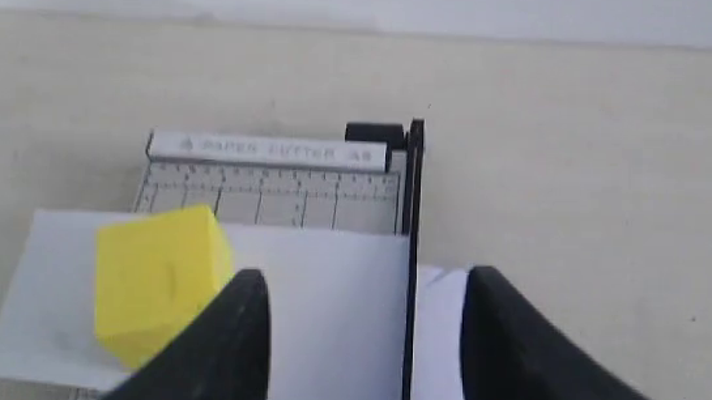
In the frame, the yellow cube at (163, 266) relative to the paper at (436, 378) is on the left.
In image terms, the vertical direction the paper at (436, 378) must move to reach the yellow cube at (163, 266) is up.
